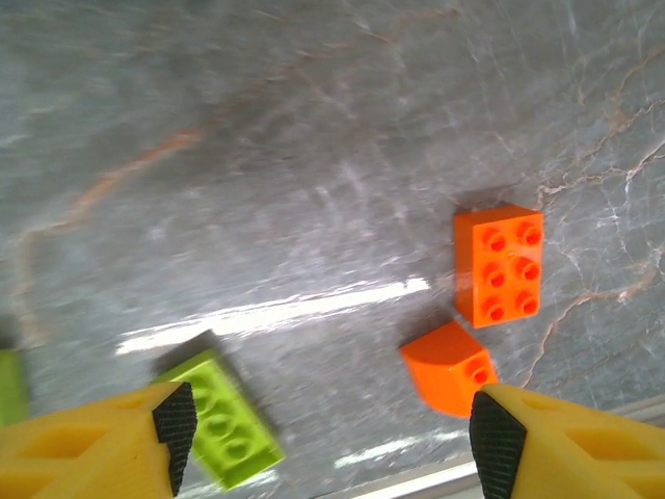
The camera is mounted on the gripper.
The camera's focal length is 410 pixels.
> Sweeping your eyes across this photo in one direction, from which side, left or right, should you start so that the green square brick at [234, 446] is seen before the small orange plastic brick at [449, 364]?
left
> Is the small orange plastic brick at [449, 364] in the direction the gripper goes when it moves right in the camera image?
yes
